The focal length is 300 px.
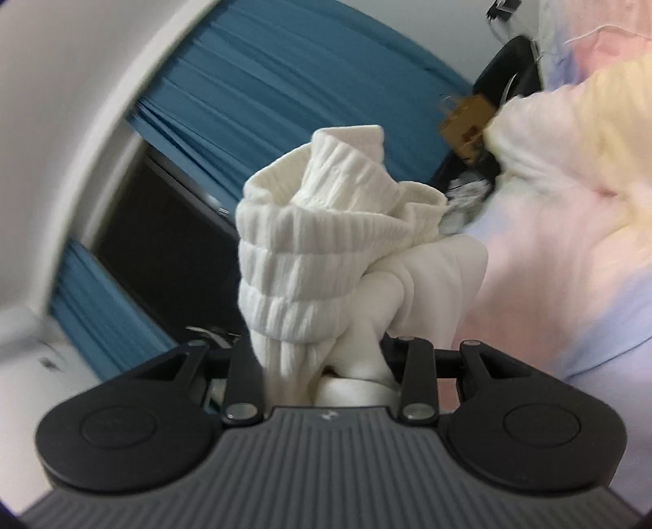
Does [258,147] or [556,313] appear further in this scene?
[258,147]

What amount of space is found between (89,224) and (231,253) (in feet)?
4.326

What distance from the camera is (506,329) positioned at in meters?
0.271

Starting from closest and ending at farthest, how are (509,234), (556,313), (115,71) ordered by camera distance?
(556,313), (509,234), (115,71)

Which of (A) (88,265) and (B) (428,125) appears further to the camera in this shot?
(A) (88,265)

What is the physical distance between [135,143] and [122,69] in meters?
0.573

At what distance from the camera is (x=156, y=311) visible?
6.544 feet

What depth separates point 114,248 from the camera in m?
1.956

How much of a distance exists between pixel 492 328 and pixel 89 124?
7.920ft

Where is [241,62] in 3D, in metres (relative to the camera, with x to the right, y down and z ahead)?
(-0.553, -1.177, 1.511)

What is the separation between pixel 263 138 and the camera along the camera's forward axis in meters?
1.556

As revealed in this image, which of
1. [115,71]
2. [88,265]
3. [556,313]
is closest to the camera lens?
[556,313]

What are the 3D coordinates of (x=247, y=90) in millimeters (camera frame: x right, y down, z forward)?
(-493, -971, 1533)

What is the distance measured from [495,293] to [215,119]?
5.750ft

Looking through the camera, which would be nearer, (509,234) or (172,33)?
(509,234)

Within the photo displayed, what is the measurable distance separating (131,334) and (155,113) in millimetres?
1562

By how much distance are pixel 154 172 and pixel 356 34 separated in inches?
64.31

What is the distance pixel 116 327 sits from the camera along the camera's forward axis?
1879 mm

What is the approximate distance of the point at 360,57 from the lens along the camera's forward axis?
4.778 feet

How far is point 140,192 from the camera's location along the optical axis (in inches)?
74.41

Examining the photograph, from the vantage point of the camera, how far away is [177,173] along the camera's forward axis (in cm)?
184.1

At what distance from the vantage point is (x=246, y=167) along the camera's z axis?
61.80 inches

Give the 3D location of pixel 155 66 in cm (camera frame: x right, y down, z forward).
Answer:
(-117.7, -126.1, 147.0)
